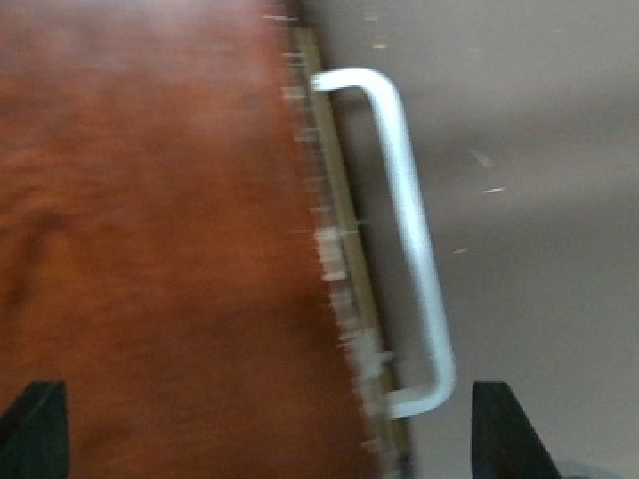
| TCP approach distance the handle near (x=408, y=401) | 161mm |
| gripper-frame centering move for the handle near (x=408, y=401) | 56mm to the right and 79mm down |
